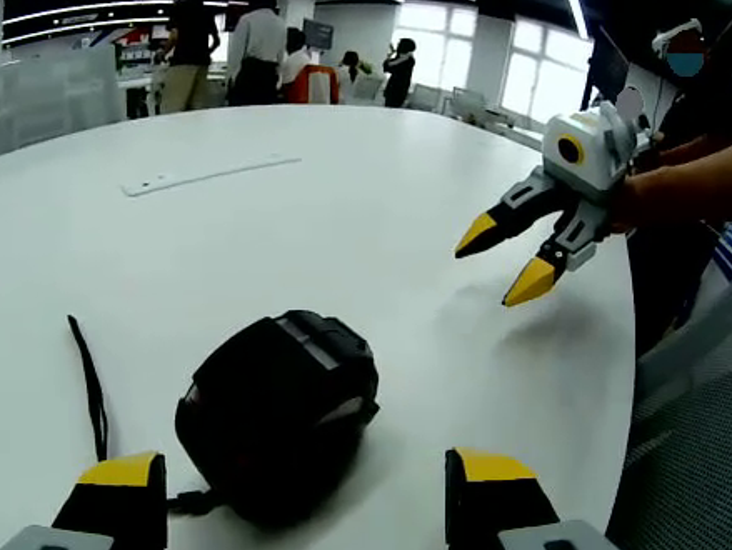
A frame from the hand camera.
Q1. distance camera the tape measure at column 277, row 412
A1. The camera is 10.6 centimetres from the tape measure at column 277, row 412.

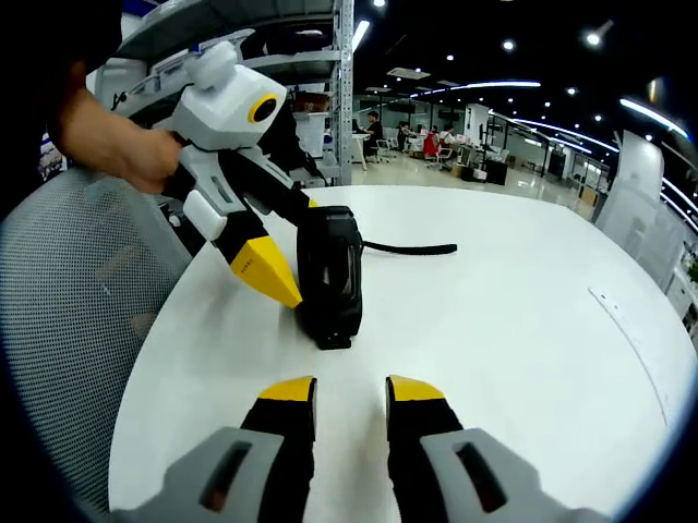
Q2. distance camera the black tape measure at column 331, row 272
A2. The camera is 15.2 centimetres from the black tape measure at column 331, row 272.

